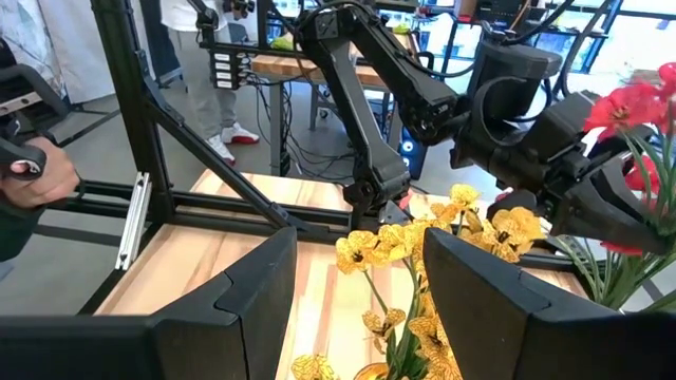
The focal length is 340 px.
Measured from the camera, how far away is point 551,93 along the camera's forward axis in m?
0.341

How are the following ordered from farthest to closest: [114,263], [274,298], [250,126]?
[250,126] > [114,263] > [274,298]

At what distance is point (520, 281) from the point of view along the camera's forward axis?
0.230ft

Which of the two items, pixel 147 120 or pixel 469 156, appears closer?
pixel 469 156

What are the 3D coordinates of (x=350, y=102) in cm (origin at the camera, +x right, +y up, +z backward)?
(2.1, 12.6, -51.4)

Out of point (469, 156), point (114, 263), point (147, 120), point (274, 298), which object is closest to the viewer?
point (274, 298)

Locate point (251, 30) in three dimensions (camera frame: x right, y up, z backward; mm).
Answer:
(-423, 786, -1713)

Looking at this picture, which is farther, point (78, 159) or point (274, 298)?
point (78, 159)

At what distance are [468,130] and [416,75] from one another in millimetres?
101

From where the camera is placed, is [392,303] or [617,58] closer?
[392,303]

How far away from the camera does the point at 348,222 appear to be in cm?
62.5

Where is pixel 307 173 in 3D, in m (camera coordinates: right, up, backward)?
(-0.181, 0.084, -2.191)

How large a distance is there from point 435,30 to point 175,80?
275.1 cm

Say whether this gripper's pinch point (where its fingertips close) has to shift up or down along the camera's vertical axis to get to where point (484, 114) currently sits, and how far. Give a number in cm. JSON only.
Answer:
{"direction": "up", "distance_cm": 9.5}

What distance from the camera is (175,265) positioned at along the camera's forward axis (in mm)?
534

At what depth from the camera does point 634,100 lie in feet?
0.720

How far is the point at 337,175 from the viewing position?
220.9 cm

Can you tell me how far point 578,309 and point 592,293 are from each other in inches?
25.02

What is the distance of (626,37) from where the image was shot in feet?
12.617

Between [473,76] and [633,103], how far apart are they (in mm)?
168

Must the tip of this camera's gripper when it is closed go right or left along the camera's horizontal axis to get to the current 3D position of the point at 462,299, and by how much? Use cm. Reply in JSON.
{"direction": "right", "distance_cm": 2.0}

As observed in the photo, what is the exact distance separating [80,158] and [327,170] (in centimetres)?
163.3

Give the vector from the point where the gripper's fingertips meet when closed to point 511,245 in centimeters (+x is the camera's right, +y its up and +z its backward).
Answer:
(12.0, -2.5, -14.5)

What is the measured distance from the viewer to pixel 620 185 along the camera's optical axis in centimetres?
29.1

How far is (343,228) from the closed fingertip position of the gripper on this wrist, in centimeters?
51.0

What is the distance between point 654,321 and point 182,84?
390.8 cm

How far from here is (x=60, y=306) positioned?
4.394 ft
